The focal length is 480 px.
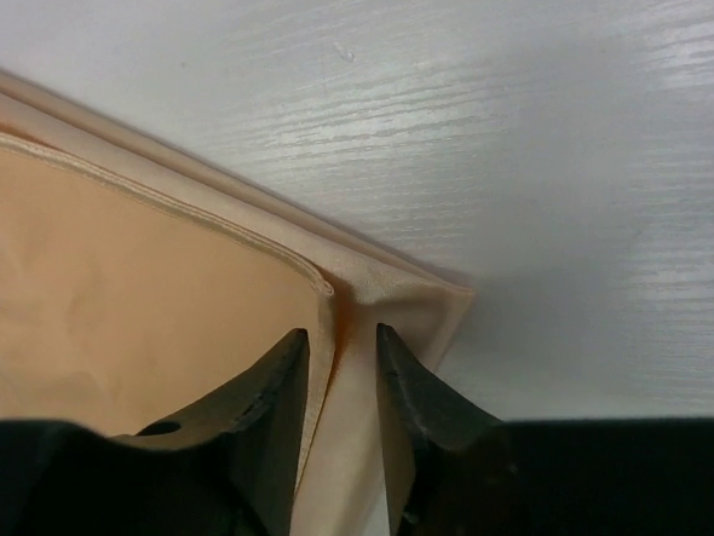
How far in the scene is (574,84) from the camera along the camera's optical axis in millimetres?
121

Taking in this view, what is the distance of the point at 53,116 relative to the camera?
19.2cm

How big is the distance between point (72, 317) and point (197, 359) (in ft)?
0.248

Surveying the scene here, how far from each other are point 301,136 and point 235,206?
34 millimetres

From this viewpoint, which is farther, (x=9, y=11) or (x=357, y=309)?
(x=9, y=11)

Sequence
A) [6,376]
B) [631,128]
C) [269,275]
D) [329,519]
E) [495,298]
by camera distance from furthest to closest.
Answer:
[6,376] → [329,519] → [269,275] → [495,298] → [631,128]

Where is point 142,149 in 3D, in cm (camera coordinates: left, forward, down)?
(8.1, 18.1, -4.5)

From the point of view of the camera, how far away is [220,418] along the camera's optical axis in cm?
8.0

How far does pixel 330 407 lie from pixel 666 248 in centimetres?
11.9

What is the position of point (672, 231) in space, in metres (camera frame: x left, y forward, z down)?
(-0.081, 0.122, -0.009)

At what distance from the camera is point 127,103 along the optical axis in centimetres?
17.9

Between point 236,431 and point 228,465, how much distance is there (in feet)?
0.067

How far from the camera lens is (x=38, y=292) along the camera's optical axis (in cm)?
23.0

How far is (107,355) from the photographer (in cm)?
22.6

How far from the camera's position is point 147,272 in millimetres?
197

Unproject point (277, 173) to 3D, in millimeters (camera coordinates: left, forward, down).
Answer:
(27, 163, -32)

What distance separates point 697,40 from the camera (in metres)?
0.109

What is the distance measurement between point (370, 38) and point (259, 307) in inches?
3.87

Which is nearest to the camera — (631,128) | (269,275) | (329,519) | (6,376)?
(631,128)

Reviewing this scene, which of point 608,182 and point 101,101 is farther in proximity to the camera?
point 101,101

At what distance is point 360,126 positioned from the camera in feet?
0.481

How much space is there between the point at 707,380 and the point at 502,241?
67 millimetres

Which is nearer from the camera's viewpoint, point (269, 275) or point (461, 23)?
point (461, 23)
